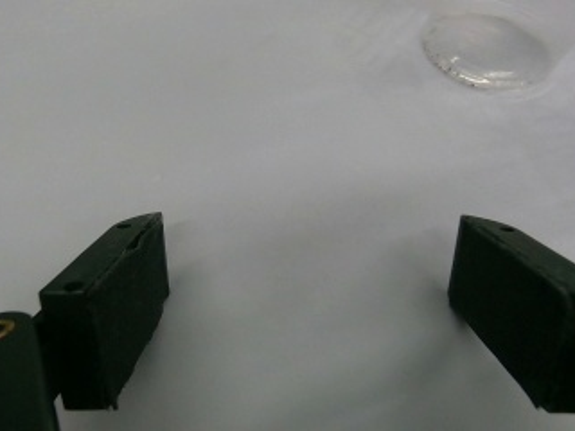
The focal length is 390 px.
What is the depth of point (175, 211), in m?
0.119
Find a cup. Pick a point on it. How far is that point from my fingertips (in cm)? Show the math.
Where the fingertips would meet: at (304, 241), depth ~ 11.4 cm
Cup: at (489, 49), depth ~ 15.4 cm
Ahead = object depth - fingertip depth = 15.4 - 11.4 = 4.0 cm
Right of the fingertips ~ 7.7 cm
Down from the fingertips ~ -7.4 cm
Distance = sqrt(ahead**2 + right**2 + down**2) = sqrt(4.0**2 + 7.7**2 + (-7.4)**2) = 11.4 cm
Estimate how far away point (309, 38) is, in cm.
15.9
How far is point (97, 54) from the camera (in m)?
0.154
